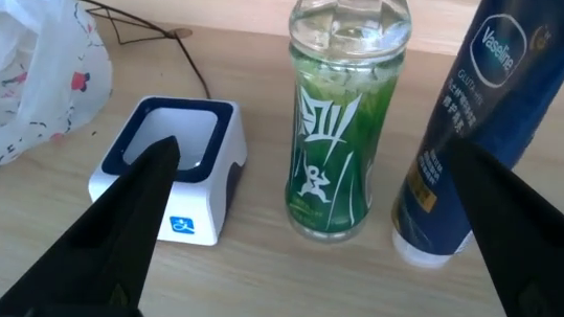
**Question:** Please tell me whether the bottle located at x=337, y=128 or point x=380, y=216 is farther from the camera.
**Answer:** Point x=380, y=216.

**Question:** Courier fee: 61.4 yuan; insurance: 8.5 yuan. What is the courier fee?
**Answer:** 61.4 yuan

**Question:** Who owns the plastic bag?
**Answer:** The photo can't show who owns the plastic bag.

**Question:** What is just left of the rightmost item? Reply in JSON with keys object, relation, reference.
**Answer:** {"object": "green-labelled bottle", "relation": "next to", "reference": "dark blue Vaseline tube"}

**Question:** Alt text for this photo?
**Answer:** A white and navy device, a green-labelled bottle and a dark blue Vaseline tube stand on a light wooden surface.

